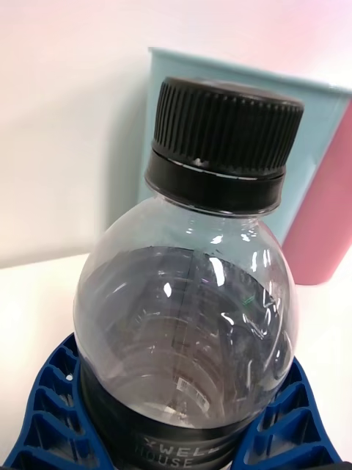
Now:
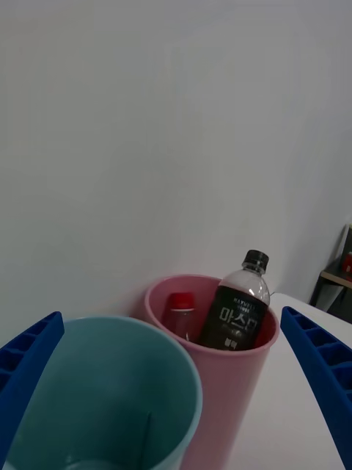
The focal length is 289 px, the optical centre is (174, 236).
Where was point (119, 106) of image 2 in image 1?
out of view
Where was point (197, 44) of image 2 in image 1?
out of view
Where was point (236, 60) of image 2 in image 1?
out of view
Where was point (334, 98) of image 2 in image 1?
out of view
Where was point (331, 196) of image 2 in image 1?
out of view
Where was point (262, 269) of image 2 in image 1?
out of view
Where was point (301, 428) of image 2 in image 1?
out of view
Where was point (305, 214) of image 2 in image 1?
out of view
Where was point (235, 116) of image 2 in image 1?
out of view
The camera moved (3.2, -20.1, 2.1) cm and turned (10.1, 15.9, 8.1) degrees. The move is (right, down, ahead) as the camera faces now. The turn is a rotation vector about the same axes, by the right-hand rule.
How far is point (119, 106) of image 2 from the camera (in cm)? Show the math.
In image 1: out of view, so can't triangulate
Estimated depth: about 26.8 cm
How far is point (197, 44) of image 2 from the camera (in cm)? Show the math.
In image 1: out of view, so can't triangulate
Estimated depth: about 31.4 cm
